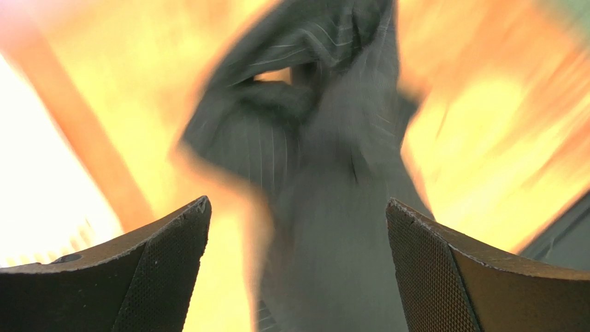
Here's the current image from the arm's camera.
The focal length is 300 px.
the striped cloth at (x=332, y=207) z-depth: 40.0 centimeters.
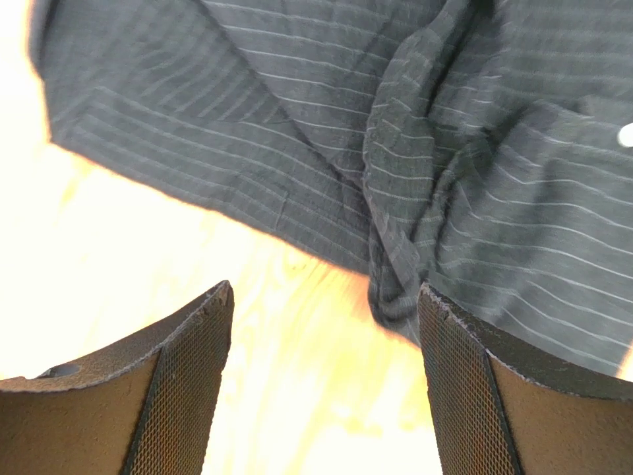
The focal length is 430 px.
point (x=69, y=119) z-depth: 34.8 centimeters.
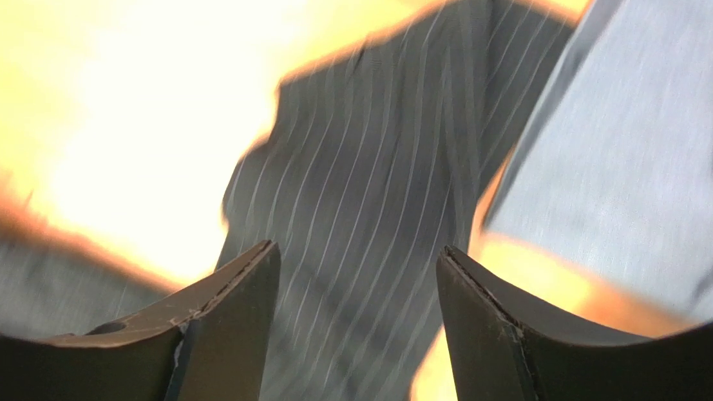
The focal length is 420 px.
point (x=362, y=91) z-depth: 25.4 centimeters.
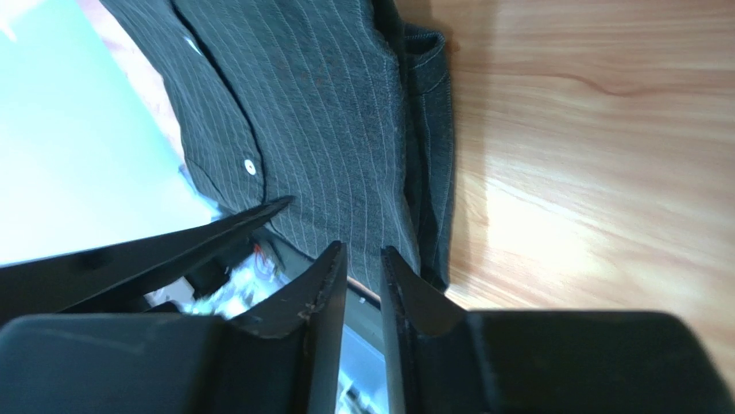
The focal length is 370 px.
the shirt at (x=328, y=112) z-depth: 18.4 centimeters.
